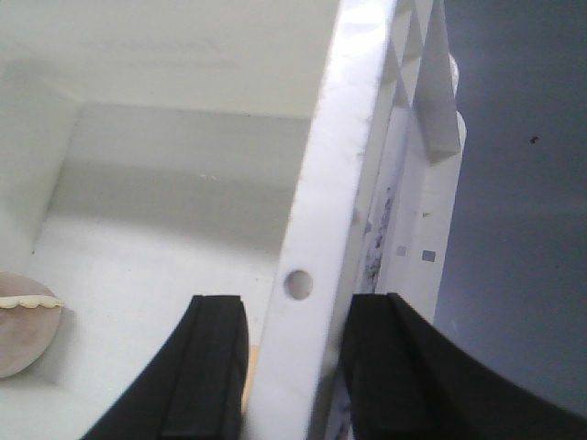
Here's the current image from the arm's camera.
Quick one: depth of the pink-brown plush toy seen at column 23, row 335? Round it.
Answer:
about 34 cm
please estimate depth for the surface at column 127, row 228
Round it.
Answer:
about 40 cm
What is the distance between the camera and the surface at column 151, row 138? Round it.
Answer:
about 42 cm
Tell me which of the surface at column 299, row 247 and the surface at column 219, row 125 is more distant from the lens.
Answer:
the surface at column 219, row 125
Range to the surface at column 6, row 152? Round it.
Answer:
about 40 cm
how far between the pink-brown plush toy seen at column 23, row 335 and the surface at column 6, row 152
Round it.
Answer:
about 17 cm
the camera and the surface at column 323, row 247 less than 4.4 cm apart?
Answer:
nope
